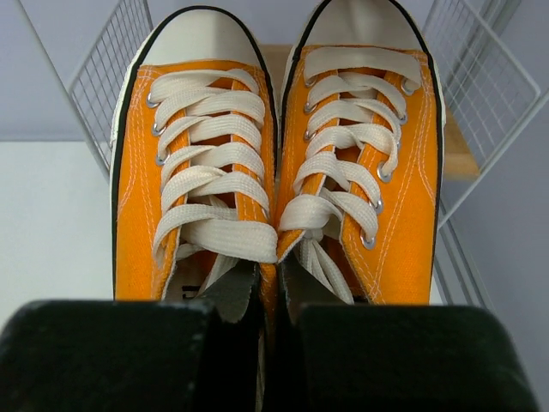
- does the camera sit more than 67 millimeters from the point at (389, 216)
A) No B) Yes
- B)
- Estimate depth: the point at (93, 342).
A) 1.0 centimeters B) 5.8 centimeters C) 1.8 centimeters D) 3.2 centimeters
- D)
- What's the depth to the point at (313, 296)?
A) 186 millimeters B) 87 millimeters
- B)
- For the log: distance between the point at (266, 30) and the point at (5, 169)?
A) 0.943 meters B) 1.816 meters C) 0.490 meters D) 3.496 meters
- C)
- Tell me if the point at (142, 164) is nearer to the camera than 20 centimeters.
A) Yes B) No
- A)
